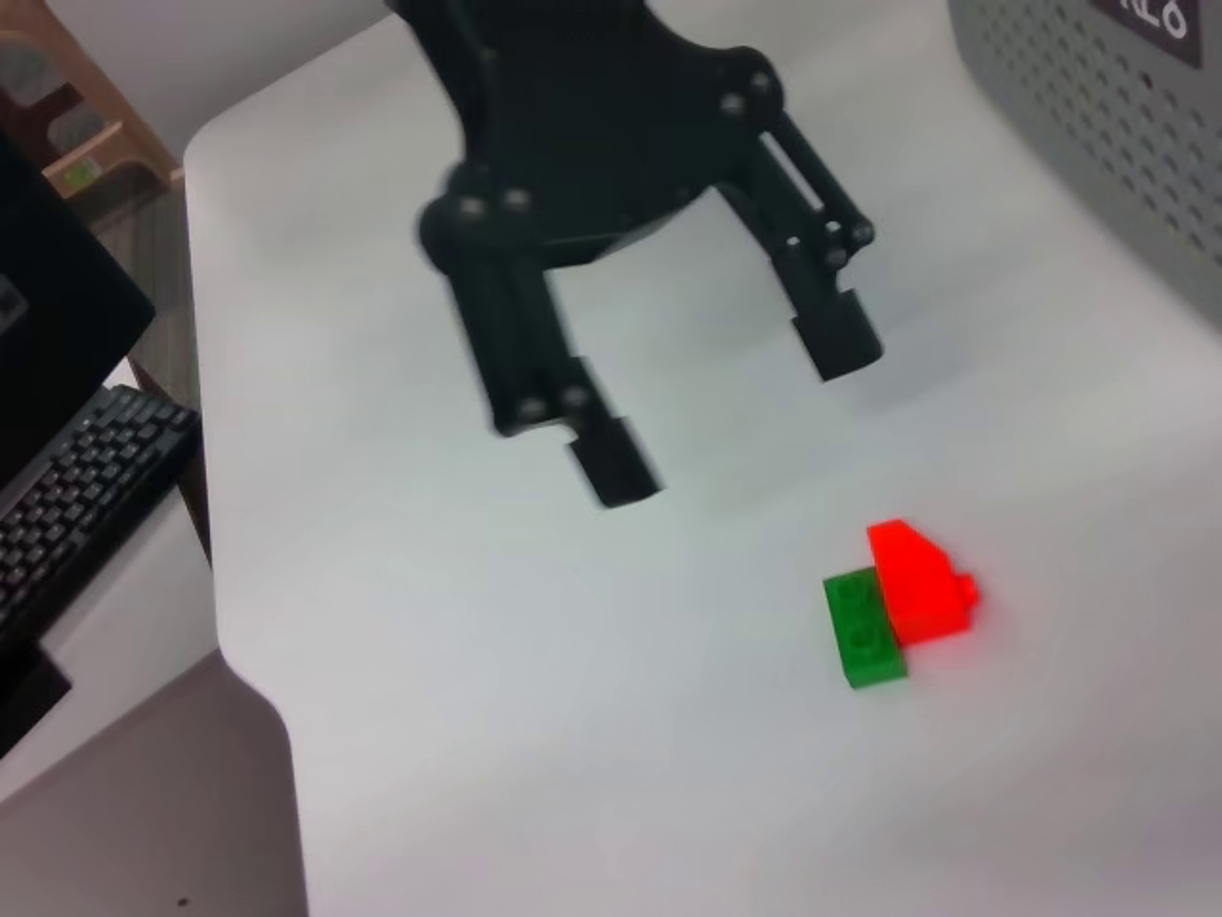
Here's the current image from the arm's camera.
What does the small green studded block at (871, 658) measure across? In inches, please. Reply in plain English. In reality, the small green studded block at (871, 658) is 0.6 inches wide.
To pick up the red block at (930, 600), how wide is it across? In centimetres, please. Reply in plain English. In reality, the red block at (930, 600) is 1.9 centimetres wide.
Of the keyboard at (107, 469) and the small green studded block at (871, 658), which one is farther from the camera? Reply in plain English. Of the small green studded block at (871, 658) and the keyboard at (107, 469), the more remote from the camera is the keyboard.
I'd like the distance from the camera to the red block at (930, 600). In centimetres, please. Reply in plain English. Measured from the camera, the red block at (930, 600) is 30.3 centimetres away.
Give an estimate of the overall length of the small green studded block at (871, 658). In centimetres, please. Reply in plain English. In real life, the small green studded block at (871, 658) is about 3.0 centimetres long.
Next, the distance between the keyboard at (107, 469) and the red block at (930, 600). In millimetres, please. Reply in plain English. The direct distance between the keyboard at (107, 469) and the red block at (930, 600) works out to 677 millimetres.
